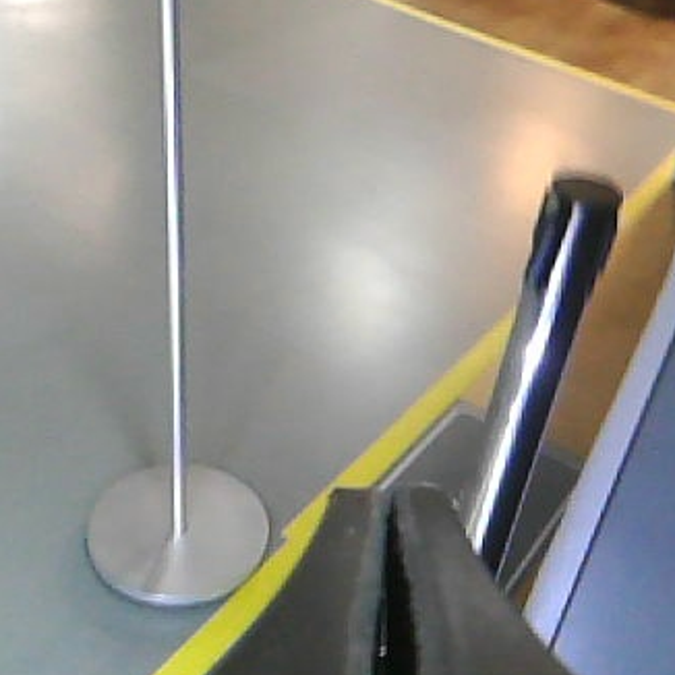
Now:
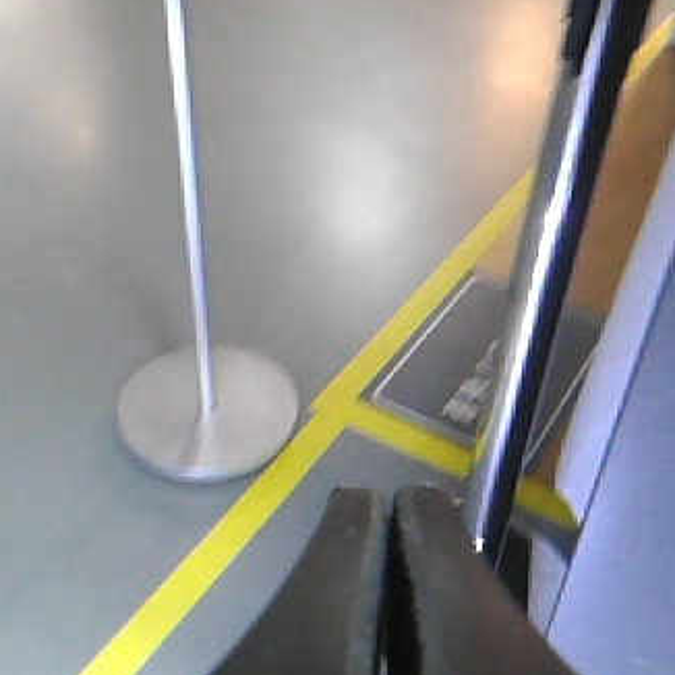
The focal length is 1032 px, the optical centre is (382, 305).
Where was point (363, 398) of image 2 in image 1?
hidden
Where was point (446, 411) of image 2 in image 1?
hidden
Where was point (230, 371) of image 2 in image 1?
[204, 493]
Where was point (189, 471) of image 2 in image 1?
[153, 595]
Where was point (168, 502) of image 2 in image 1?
[128, 628]
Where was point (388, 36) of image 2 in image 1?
[397, 153]
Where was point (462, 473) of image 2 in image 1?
hidden
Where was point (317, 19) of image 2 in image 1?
[330, 131]
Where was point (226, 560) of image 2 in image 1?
out of view
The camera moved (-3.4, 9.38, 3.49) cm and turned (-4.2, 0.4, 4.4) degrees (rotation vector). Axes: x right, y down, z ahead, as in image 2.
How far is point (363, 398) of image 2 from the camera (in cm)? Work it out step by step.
Same point in image 1: hidden, so can't triangulate
Depth ≈ 162.5 cm
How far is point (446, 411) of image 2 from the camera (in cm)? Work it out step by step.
Same point in image 1: hidden, so can't triangulate
Depth ≈ 161.7 cm
